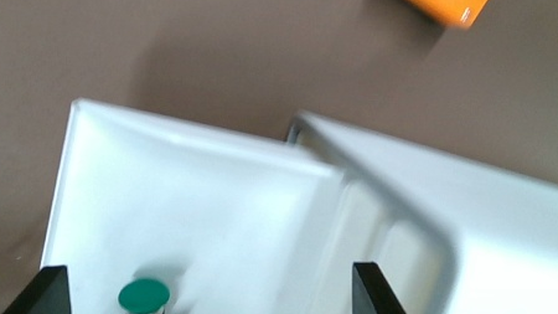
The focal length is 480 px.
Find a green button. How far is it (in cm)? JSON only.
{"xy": [141, 297], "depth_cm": 35.7}
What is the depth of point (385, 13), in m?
0.45
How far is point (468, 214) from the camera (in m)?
0.24
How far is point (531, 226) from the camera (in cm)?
25.4
